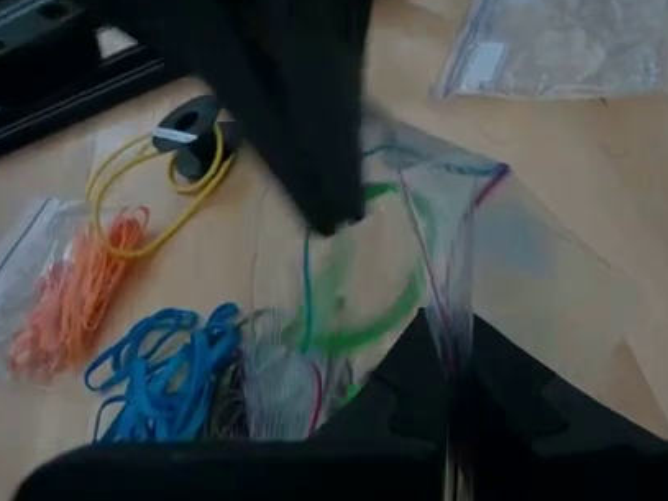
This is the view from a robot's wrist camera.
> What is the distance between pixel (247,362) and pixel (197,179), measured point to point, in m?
around 0.195 meters
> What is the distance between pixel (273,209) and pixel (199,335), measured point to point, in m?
around 0.119 meters
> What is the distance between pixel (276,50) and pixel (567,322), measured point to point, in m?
around 0.239 meters
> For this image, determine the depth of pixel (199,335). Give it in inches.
around 14.0 inches
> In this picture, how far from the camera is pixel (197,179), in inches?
around 18.9 inches
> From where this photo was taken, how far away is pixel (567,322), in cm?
around 28.4 centimeters
